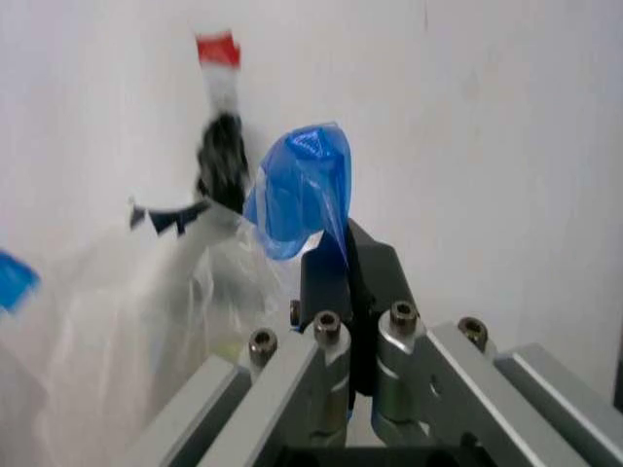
Input: Is pixel (65, 41) nearer than 80 centimeters to the camera or not?
Output: yes
Input: How much further from the lens than pixel (213, 214) is pixel (40, 227)?
Output: Looks like 7.8 centimeters.
Input: How far is pixel (204, 269) from where the picture was taken?
Output: 45.1 centimeters.
Input: how far between pixel (213, 214) and pixel (91, 100)
Output: Roughly 22.5 centimeters.
Input: Give me the depth of pixel (605, 133).
Output: Around 36.2 centimeters.
